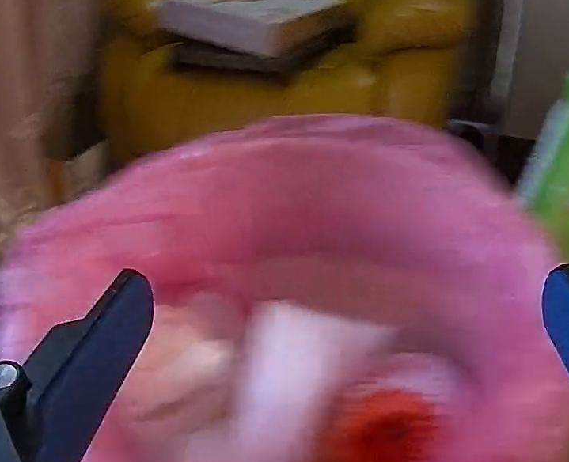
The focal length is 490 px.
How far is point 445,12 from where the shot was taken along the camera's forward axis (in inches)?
33.91

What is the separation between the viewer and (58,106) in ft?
3.831

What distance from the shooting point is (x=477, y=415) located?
0.139 meters

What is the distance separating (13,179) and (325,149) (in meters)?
0.987

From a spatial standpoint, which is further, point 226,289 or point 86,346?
point 226,289

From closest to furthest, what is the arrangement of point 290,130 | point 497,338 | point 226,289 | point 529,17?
point 497,338 → point 290,130 → point 226,289 → point 529,17

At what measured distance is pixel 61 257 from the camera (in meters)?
0.219

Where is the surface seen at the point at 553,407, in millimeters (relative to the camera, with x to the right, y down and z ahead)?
(85, 63, 137)

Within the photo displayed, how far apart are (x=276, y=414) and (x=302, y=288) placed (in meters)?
0.118

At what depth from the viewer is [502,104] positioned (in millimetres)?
1613

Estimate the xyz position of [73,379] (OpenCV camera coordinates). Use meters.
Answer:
(-0.039, 0.028, 0.081)

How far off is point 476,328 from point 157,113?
96.3 centimetres

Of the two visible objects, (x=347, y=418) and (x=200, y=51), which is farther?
(x=200, y=51)

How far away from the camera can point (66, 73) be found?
3.801 feet

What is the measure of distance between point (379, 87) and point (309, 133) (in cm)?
69.8

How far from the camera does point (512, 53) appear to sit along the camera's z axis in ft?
4.881

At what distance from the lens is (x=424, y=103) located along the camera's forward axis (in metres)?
0.904

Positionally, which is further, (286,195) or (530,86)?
(530,86)

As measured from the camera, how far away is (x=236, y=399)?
23.0 centimetres

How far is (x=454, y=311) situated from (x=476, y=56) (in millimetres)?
1628

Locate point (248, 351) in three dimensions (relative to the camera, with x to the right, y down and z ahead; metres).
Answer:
(-0.020, 0.063, 0.248)

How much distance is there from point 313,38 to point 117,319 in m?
1.064

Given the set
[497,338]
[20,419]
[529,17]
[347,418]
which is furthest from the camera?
[529,17]
